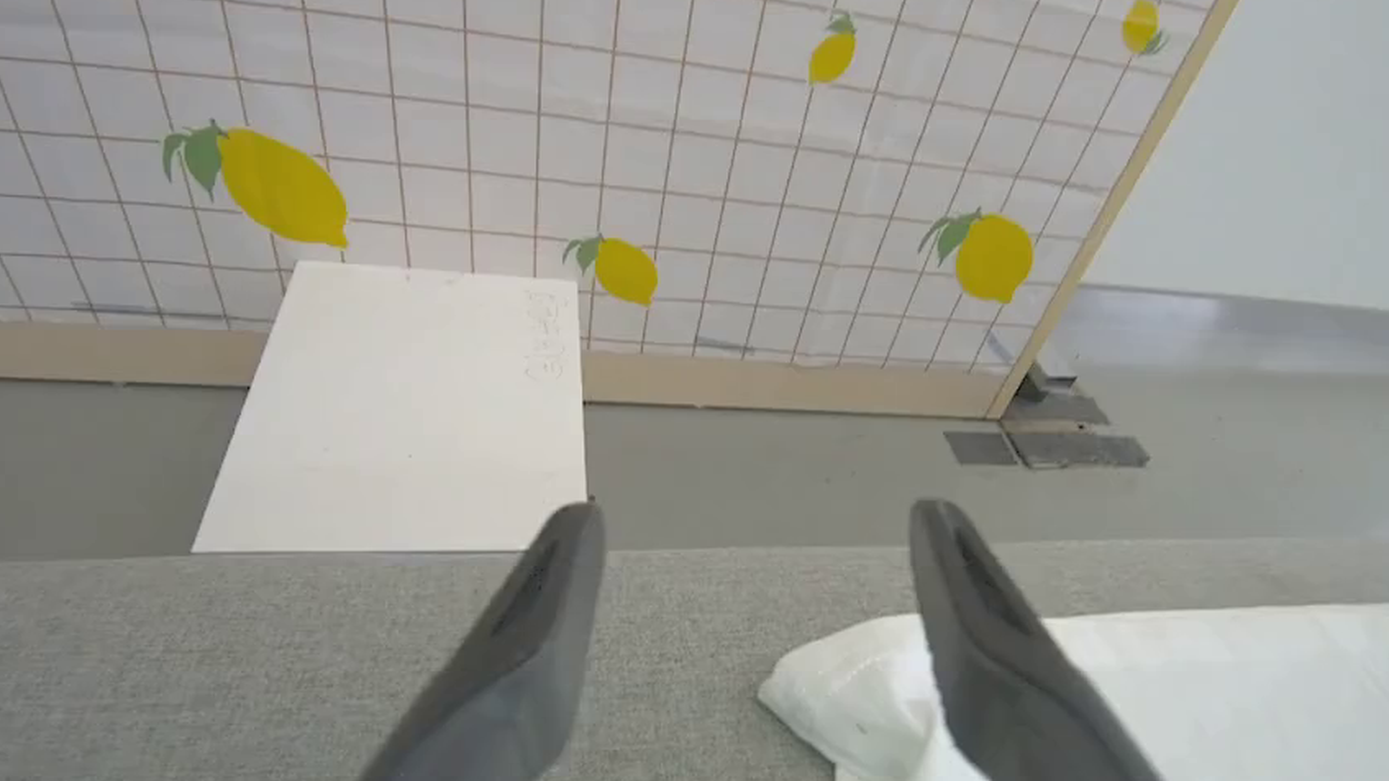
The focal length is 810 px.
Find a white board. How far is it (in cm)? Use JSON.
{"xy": [399, 412], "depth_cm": 55.0}
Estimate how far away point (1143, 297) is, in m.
1.149
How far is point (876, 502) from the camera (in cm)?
77.8
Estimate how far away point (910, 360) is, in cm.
81.1
